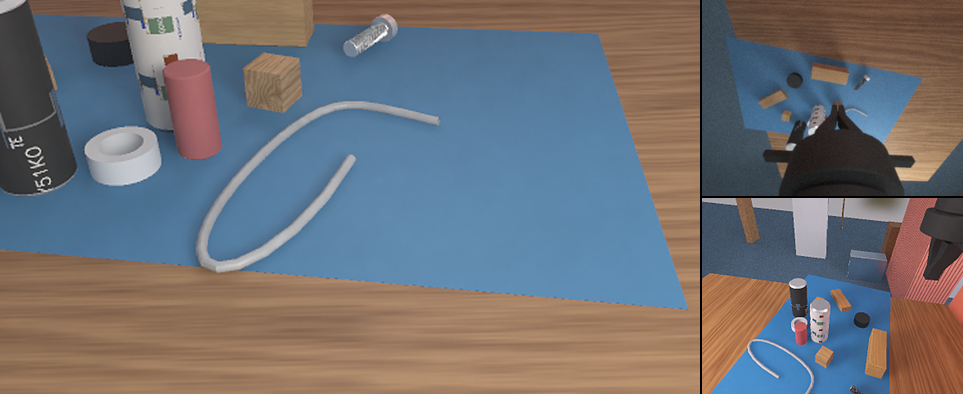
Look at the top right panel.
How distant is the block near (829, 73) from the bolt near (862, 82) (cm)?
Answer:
Approx. 12.8 centimetres
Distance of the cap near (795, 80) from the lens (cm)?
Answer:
Approx. 41.1 centimetres
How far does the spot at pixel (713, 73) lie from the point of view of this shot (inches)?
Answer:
Approx. 42.0 inches
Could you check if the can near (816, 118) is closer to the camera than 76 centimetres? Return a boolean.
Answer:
True
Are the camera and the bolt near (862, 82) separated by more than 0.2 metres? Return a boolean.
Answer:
True
